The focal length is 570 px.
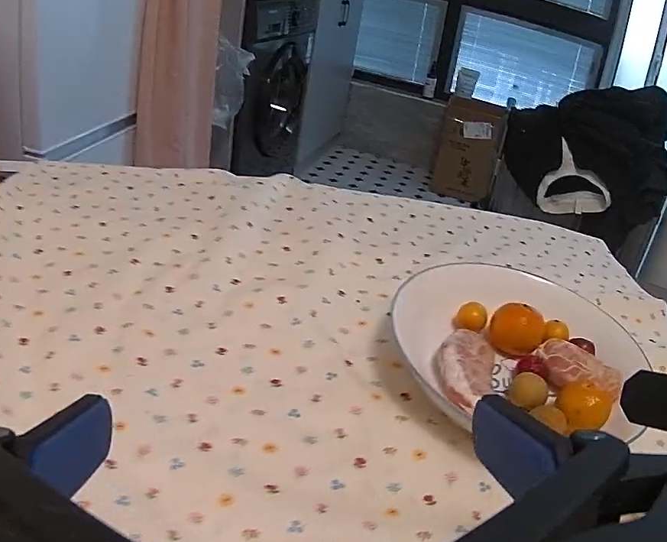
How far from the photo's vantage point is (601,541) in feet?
0.199

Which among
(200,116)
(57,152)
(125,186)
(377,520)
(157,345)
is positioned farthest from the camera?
(200,116)

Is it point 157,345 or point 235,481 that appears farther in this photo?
point 157,345

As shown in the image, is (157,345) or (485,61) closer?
(157,345)

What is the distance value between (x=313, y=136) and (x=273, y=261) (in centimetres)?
214.6

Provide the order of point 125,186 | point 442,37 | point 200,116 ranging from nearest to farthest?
point 125,186 < point 200,116 < point 442,37

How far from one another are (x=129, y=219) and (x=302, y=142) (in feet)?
6.601

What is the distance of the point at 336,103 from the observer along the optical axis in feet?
8.957

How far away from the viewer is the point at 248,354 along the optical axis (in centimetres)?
38.0

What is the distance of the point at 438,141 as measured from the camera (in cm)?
270.9

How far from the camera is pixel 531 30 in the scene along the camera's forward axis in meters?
2.569

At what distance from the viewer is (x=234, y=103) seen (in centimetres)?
162.4

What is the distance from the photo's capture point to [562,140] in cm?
123.8

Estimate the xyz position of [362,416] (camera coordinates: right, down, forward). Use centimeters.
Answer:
(1.8, 8.9, 34.2)

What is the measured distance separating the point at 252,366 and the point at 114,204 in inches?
10.17

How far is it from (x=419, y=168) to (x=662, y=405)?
2.824 meters

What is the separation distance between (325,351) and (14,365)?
0.210 metres

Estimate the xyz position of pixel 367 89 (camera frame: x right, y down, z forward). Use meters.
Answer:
(0.182, -0.937, 2.853)

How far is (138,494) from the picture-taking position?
0.868 ft

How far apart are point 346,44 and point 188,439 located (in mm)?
2564

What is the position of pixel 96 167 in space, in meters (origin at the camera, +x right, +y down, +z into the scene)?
(-0.263, -0.116, 0.591)

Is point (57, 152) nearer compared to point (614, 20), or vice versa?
point (57, 152)

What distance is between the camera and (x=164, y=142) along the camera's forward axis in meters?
1.308
